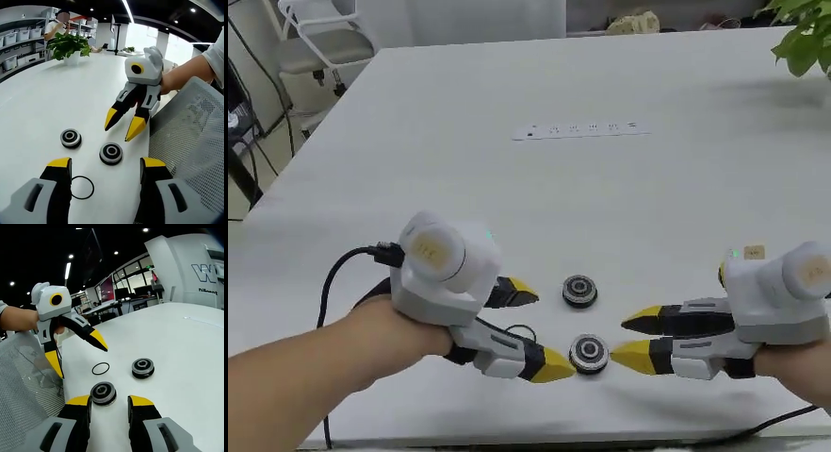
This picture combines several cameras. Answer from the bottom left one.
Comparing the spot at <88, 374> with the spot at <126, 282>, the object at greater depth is the spot at <126, 282>.
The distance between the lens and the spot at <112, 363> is 23.6 centimetres.
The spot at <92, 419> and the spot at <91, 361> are 16.8 centimetres apart.
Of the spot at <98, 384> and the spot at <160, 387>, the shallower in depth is the spot at <160, 387>.
